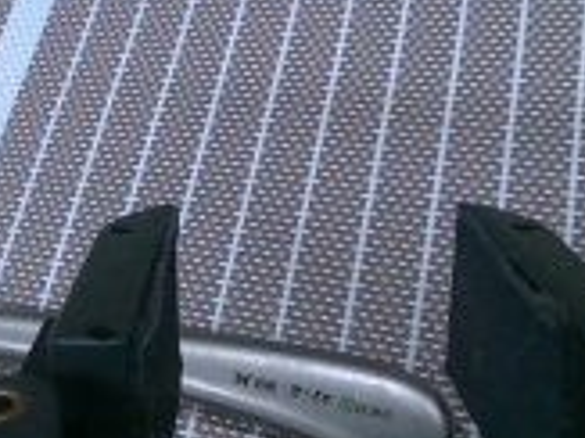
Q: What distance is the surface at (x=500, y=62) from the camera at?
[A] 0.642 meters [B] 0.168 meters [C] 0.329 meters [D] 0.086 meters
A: [B] 0.168 meters
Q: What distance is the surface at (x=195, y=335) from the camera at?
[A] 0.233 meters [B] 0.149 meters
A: [B] 0.149 meters
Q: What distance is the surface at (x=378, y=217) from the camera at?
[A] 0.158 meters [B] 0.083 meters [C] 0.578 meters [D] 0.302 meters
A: [A] 0.158 meters
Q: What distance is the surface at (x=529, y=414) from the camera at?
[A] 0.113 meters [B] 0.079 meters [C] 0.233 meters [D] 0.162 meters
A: [B] 0.079 meters
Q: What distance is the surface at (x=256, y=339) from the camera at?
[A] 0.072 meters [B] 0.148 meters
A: [B] 0.148 meters
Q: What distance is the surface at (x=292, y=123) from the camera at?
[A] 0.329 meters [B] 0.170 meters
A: [B] 0.170 meters
